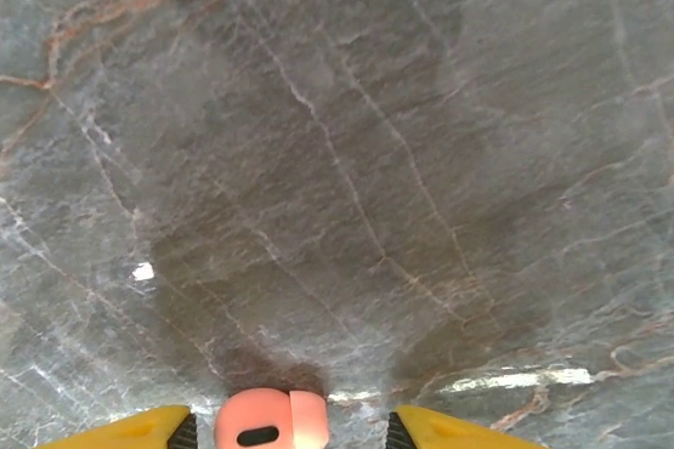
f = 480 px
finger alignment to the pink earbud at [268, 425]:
4 mm left / 5 mm up
